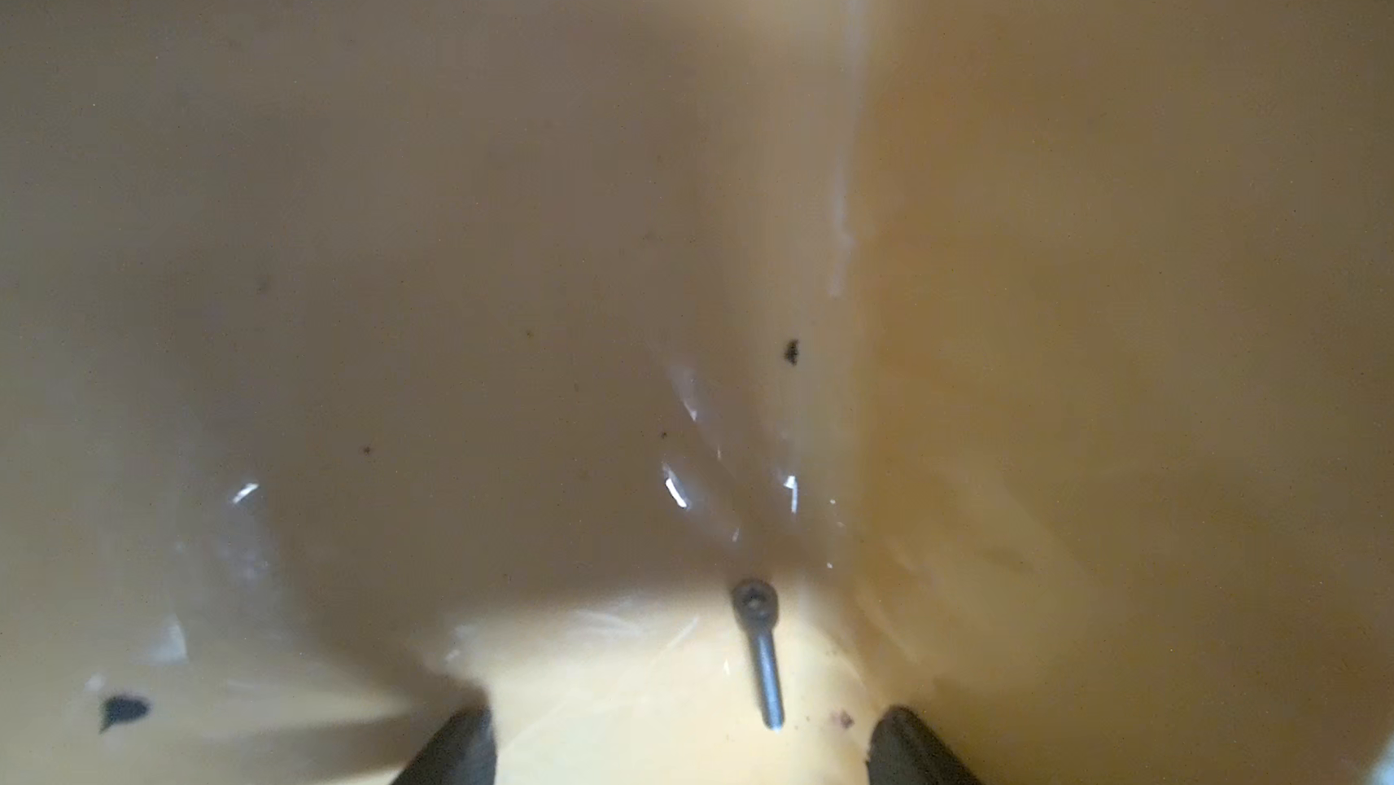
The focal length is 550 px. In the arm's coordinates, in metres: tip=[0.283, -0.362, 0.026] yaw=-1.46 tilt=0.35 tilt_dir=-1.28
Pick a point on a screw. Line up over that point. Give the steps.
Screw: at (753, 598)
Where the gripper would land: (662, 670)
Offset right in the image: about 0.018 m
Offset up in the image: about 0.011 m
Image right, in the arm's axes = (cos(yaw), sin(yaw)) = (cos(-1.46), sin(-1.46)) = (0.111, -0.994)
Image up, in the arm's axes = (-sin(yaw), cos(yaw)) = (0.994, 0.111)
Move = offset right * image right + offset up * image up = 0.018 * (0.111, -0.994) + 0.011 * (0.994, 0.111) = (0.013, -0.017) m
Target = tip + move = (0.283, -0.362) + (0.013, -0.017) = (0.296, -0.379) m
Distance to move = sqrt(0.013^2 + (-0.017)^2) = 0.021 m
Lined up already (within 0.02 m)? 0.021 >= 0.02, so no
